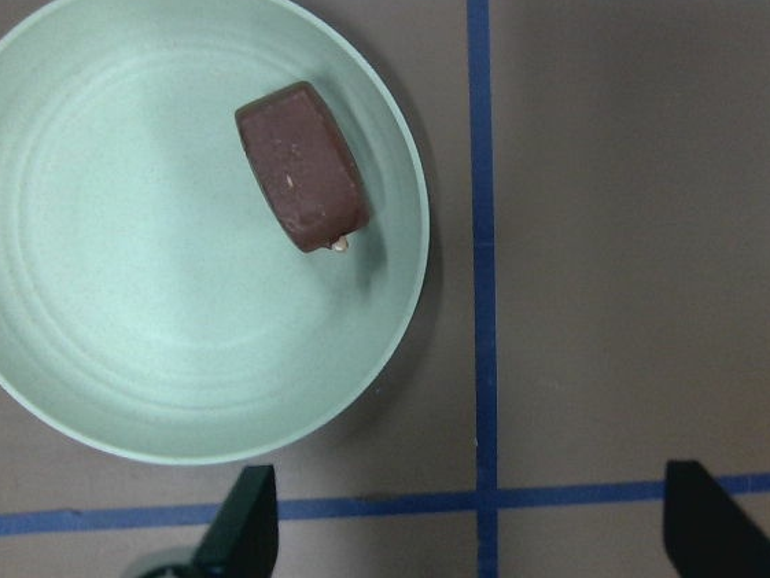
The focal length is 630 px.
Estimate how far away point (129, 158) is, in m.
0.27
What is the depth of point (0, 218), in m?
0.27
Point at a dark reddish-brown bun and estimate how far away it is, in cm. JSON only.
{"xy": [304, 168], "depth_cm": 23.9}
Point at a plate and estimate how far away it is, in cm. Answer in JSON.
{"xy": [111, 317], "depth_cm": 28.0}
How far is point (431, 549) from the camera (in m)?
0.30
